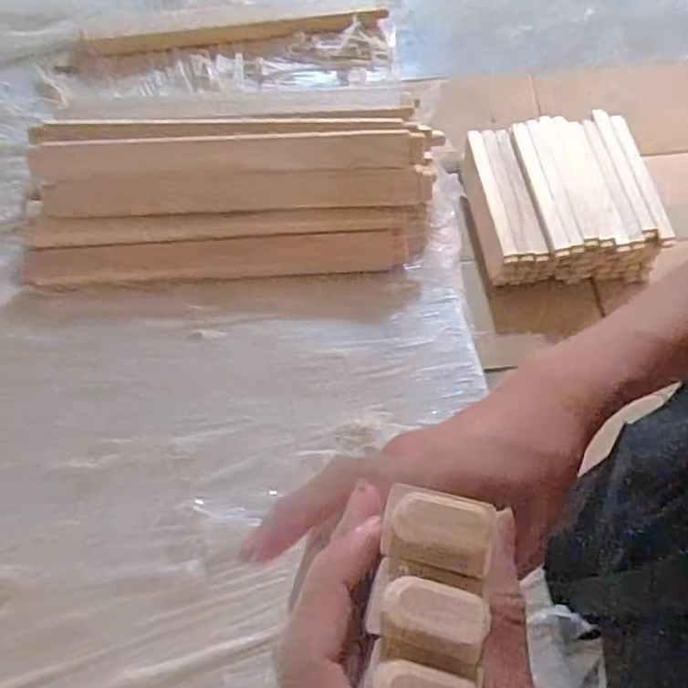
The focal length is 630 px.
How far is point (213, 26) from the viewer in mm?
668

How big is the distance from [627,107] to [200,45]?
51.12 inches

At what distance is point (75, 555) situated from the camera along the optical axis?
1.503ft

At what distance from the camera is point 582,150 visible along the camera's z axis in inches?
53.32

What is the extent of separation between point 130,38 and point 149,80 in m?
0.06

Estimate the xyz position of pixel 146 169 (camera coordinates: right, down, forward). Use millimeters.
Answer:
(-166, -147, 531)

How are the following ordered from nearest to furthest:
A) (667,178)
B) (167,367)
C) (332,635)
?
(332,635) → (167,367) → (667,178)

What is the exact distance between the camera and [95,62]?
0.65 meters

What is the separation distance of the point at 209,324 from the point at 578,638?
1.215ft

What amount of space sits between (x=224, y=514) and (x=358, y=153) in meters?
0.31

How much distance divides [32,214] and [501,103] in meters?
1.19

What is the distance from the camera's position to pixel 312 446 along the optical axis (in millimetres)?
496

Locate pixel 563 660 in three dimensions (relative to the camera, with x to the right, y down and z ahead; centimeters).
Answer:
(15.7, 22.6, 45.2)

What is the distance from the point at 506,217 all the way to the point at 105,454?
1.01 metres

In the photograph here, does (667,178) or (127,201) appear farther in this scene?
(667,178)

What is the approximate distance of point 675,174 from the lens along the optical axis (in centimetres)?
153.1

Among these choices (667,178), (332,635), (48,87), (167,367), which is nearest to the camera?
(332,635)

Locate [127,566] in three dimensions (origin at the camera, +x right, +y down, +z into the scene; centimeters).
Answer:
(-15.6, 16.0, 45.7)

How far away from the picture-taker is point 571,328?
1393 millimetres

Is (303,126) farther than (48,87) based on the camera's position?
No

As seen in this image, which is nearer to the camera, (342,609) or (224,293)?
(342,609)

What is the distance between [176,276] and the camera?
54.1 centimetres

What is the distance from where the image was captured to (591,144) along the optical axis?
1.36 metres
